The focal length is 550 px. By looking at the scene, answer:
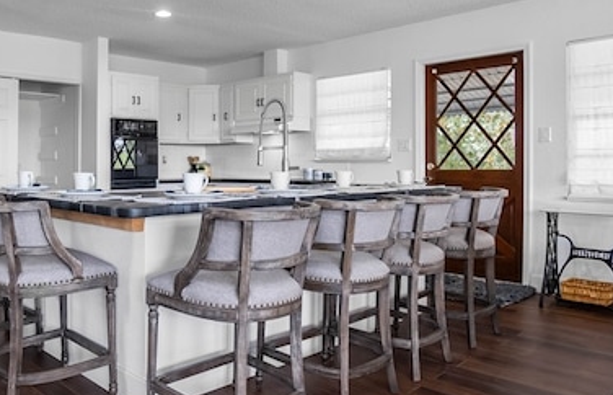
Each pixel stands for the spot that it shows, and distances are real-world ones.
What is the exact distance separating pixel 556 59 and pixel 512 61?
14.8 inches

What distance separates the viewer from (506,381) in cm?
281

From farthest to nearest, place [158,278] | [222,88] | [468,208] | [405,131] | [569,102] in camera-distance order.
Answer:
1. [222,88]
2. [405,131]
3. [569,102]
4. [468,208]
5. [158,278]

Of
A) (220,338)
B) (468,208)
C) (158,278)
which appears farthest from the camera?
(468,208)

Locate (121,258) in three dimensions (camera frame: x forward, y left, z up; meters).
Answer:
(2.32, 0.81, -0.27)

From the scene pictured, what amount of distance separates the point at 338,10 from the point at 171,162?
11.0 feet

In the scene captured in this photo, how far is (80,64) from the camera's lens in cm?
579

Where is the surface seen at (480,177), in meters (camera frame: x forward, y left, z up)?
(5.30, -1.55, 0.20)

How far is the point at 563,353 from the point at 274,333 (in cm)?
163

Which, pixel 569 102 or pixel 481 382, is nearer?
pixel 481 382

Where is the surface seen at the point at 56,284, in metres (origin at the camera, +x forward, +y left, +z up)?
(2.08, 1.00, -0.35)

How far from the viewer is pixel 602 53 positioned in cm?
458

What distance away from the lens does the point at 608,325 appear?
3929 mm

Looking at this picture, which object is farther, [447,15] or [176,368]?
[447,15]

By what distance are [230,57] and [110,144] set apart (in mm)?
2038

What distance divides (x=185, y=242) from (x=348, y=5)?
10.2 feet

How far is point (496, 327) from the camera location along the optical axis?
3591 millimetres

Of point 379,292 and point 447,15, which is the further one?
point 447,15

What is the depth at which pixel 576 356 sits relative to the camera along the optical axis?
10.6ft

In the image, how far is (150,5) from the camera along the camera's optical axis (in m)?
4.50

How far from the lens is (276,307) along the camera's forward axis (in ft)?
6.42

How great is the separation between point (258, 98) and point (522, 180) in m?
2.99

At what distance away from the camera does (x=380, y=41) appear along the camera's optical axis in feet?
18.9
